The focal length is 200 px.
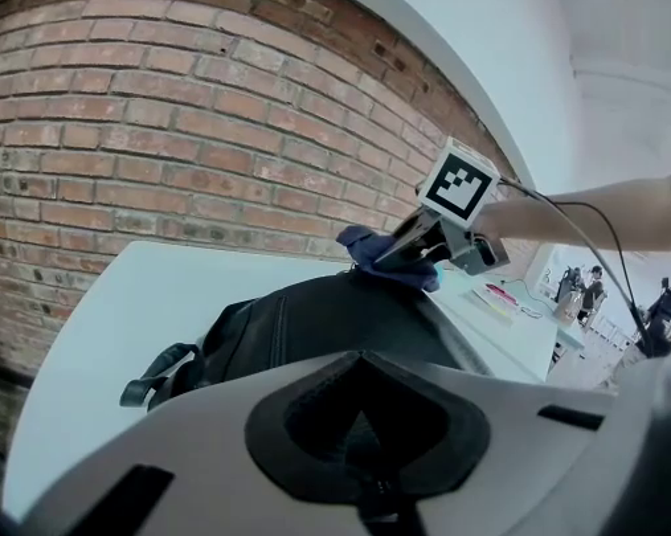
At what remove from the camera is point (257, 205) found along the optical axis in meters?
0.460

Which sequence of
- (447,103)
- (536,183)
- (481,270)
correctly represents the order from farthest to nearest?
(536,183)
(447,103)
(481,270)

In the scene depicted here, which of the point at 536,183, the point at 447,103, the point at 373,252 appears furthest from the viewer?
the point at 536,183

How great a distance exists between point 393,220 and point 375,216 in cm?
8.3

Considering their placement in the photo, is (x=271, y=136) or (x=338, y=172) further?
(x=338, y=172)

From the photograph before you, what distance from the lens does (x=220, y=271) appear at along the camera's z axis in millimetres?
390

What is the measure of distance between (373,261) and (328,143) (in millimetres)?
352

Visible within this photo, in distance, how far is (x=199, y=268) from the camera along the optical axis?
1.234ft

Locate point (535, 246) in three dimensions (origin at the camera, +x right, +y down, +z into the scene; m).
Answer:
(2.535, -0.242, 1.820)

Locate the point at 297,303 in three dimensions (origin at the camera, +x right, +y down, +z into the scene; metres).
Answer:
(-0.046, 0.042, 0.235)

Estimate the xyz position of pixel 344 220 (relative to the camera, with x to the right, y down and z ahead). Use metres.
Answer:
(0.026, -0.141, 0.577)

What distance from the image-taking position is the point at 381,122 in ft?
1.540

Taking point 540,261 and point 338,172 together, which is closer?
point 338,172

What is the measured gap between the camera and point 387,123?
1.564 feet

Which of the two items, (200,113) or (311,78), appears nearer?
(200,113)

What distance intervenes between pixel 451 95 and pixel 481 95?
116mm

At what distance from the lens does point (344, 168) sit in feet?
1.641

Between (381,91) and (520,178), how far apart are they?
1.037 meters

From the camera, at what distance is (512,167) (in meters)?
0.758

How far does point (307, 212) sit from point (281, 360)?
0.422 metres

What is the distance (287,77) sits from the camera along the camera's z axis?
0.336 metres

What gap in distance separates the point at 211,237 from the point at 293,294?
13.21 inches

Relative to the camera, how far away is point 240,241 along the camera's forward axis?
48.3cm
